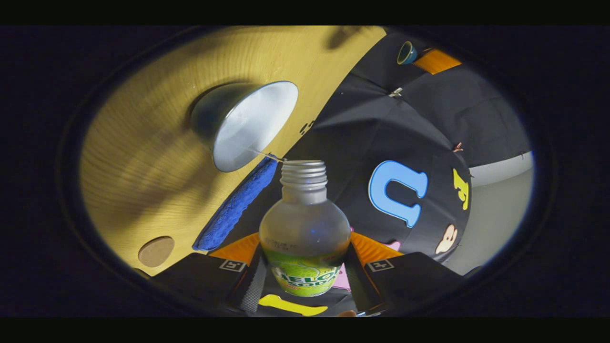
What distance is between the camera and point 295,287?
10.0 centimetres

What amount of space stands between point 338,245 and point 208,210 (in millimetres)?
235

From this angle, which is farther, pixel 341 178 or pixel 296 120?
pixel 341 178

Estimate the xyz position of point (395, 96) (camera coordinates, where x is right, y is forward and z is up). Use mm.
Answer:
(433, 438, 471)

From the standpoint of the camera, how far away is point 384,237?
449 millimetres

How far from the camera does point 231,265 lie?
6.5 centimetres

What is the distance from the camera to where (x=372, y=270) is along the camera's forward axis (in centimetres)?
6.1

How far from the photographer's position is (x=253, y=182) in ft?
1.015

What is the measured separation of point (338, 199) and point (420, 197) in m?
0.431

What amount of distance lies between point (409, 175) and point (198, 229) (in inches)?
29.60

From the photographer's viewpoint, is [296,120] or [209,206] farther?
[296,120]

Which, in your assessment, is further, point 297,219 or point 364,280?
point 297,219

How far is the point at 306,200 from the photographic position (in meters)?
0.095

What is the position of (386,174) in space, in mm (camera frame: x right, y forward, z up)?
(338, 529, 40)

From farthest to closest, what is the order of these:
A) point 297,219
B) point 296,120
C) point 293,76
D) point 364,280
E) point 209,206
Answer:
point 296,120
point 209,206
point 293,76
point 297,219
point 364,280

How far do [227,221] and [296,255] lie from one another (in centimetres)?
26.7

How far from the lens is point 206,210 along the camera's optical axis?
0.205 metres

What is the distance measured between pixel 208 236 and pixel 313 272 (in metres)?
0.257

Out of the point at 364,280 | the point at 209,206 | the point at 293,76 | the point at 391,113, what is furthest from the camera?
the point at 391,113

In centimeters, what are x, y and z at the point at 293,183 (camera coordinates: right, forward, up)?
(-0.8, 9.4, 0.0)

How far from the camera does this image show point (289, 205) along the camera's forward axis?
0.097 metres

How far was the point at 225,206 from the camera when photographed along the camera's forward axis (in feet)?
0.879

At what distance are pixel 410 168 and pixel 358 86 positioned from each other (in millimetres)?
508
